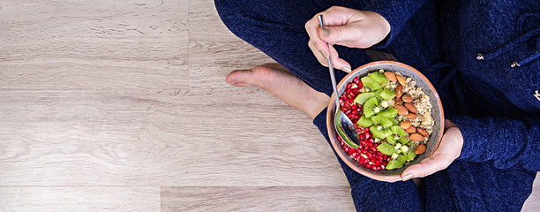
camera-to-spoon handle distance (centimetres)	58.0
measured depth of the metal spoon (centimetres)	63.8
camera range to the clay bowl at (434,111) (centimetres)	64.3
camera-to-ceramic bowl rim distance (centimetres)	64.9
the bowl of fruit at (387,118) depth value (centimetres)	63.3
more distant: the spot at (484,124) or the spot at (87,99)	spot at (87,99)
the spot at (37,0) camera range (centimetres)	83.9
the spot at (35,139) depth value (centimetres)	82.5
